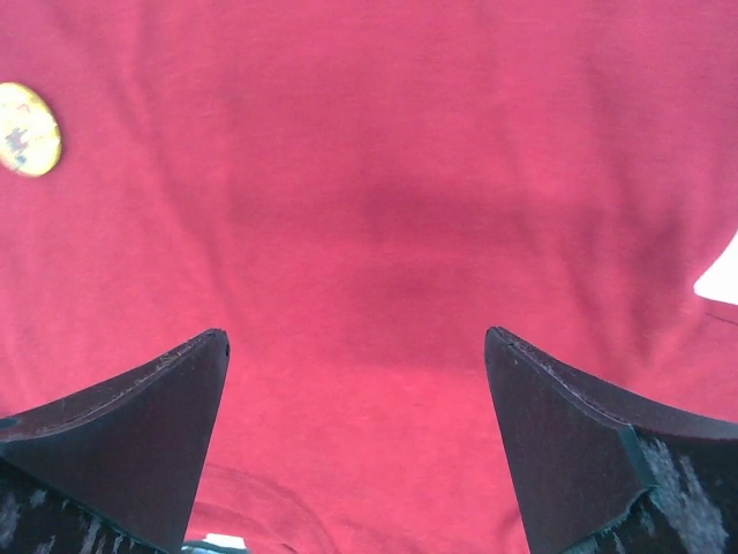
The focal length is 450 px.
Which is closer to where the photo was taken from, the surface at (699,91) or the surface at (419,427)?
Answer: Looks like the surface at (699,91).
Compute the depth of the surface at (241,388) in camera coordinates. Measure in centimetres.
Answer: Roughly 26.9 cm.
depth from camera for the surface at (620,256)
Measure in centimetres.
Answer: I'd say 20.6 cm.
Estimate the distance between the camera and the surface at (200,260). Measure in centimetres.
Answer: Roughly 24.3 cm.
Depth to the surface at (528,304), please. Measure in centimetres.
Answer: Roughly 22.2 cm from the viewpoint.
